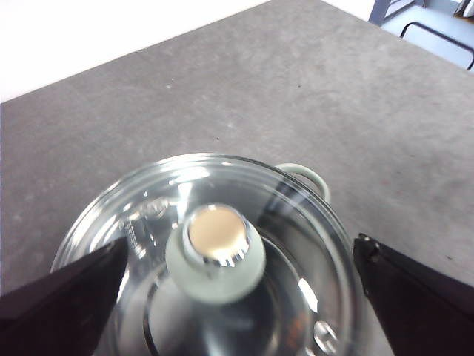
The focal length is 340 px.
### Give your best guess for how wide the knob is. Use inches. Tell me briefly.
Roughly 2.6 in.

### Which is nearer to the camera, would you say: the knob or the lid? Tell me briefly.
The knob, I think.

